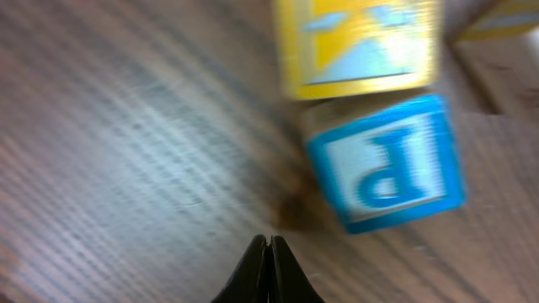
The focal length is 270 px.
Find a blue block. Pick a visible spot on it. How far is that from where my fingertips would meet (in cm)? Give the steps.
Where the fingertips would meet: pixel (266, 250), depth ≈ 9.5 cm
Blue block: pixel (384, 156), depth ≈ 6.5 cm
Ahead = object depth - fingertip depth = 6.5 - 9.5 = -3.0 cm
Right of the fingertips ≈ 2.8 cm
Down from the fingertips ≈ -3.3 cm
Straight-line distance = √(ahead² + right² + down²) = √((-3.0)² + 2.8² + (-3.3)²) = 5.3 cm
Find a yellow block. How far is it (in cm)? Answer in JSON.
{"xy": [358, 45], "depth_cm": 5.6}
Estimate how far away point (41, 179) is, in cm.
11.0
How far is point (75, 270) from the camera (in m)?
0.126
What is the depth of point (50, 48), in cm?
9.2
